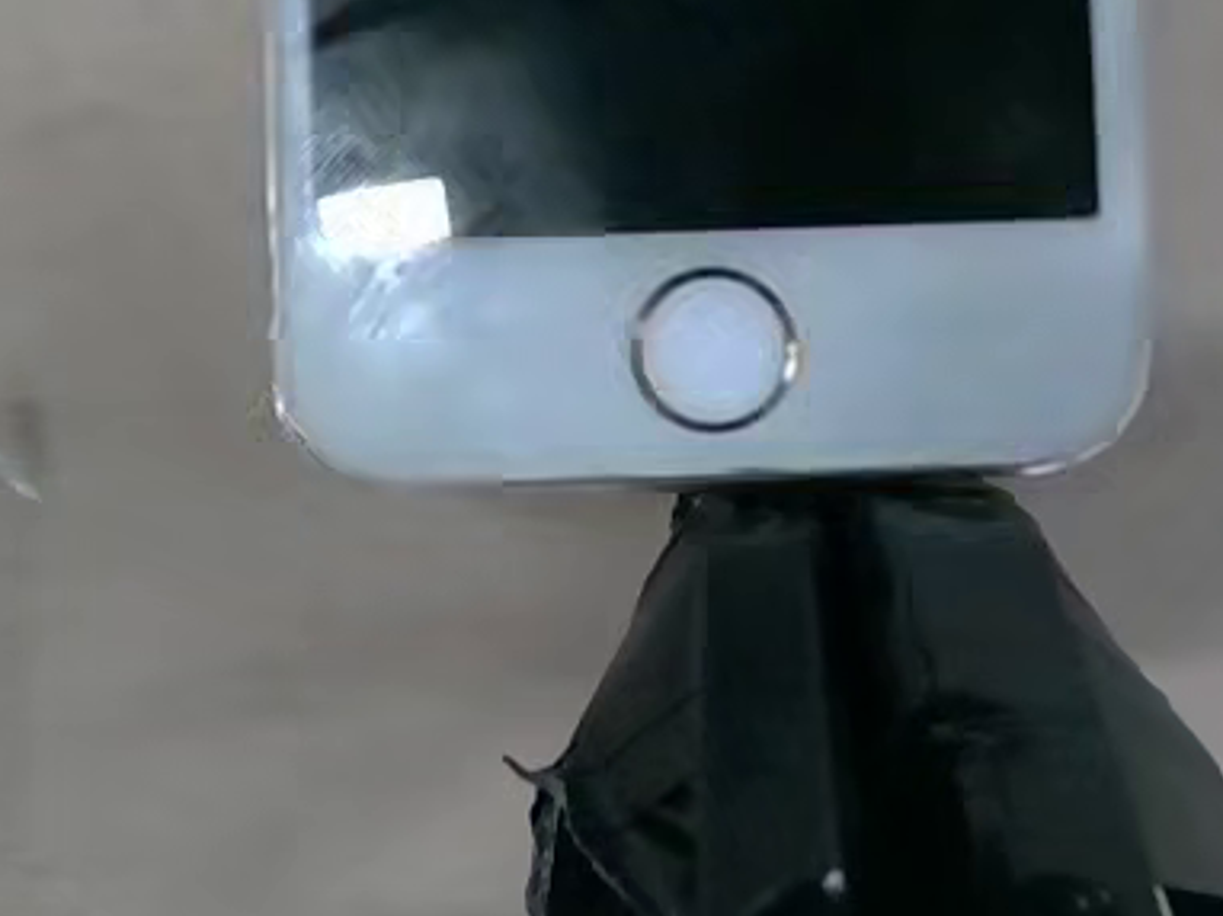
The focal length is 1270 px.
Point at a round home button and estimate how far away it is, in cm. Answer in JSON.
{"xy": [712, 344], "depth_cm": 8.1}
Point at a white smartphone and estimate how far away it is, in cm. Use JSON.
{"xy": [712, 78], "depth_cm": 8.0}
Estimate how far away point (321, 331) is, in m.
0.08
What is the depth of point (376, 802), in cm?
10.4
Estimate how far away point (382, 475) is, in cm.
8.1
